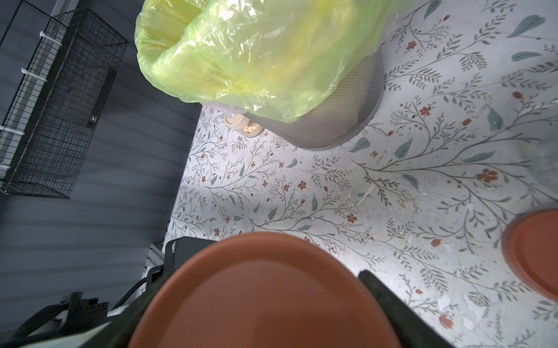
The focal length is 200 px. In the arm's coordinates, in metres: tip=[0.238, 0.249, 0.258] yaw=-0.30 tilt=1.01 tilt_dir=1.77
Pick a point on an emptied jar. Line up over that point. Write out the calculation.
Emptied jar: pixel (239, 123)
Going straight down, the gripper lands at: (377, 264)
Offset right in the image ≈ -0.215 m
Offset up in the image ≈ 0.261 m
Image right, in the arm's axes = (cos(yaw), sin(yaw)) = (cos(-0.30), sin(-0.30)) = (0.955, -0.296)
Image up, in the arm's axes = (-sin(yaw), cos(yaw)) = (0.296, 0.955)
Move = offset right · image right + offset up · image up = -0.215 · (0.955, -0.296) + 0.261 · (0.296, 0.955) = (-0.128, 0.313) m
Target = tip + move = (0.238, 0.249) + (-0.128, 0.313) = (0.110, 0.562) m
Length of the move = √((-0.128)² + 0.313²) = 0.338 m
Lined up to begin with (within 0.02 m)? 0.338 ≥ 0.02, so no
